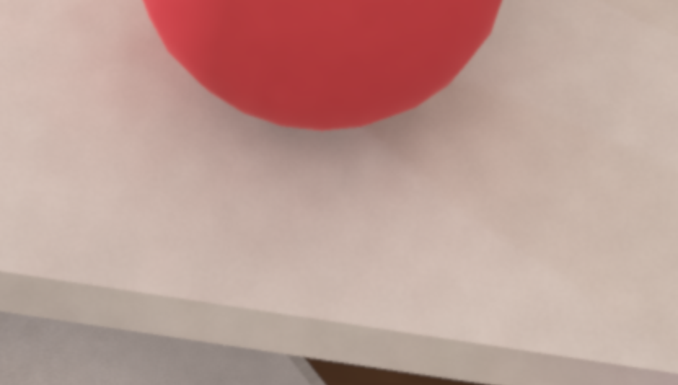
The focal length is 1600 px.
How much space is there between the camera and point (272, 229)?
1.142ft

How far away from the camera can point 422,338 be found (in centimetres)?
34.0

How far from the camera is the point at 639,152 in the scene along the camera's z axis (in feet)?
1.224

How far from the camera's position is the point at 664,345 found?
0.346 m
